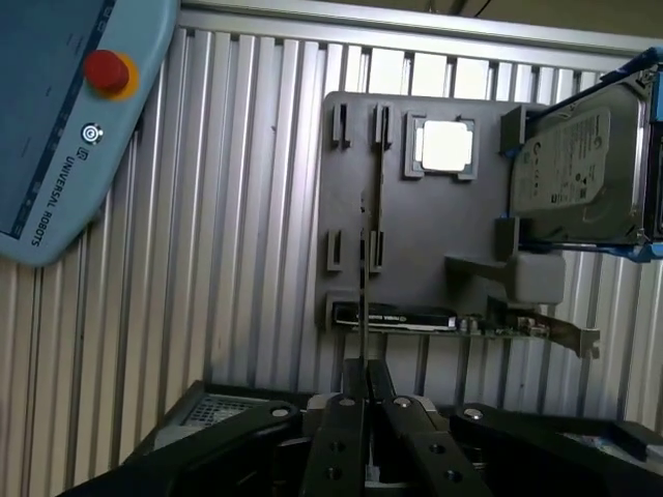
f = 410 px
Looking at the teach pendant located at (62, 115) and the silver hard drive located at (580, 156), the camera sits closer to the silver hard drive.
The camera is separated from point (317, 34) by thirty-seven centimetres.
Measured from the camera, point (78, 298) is thirty-seven centimetres away.
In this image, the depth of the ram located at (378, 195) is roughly thirty-seven centimetres.
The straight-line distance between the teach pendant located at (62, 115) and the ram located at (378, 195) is twenty-seven centimetres.
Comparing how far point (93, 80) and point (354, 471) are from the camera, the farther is point (93, 80).
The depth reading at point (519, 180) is thirty-five centimetres.
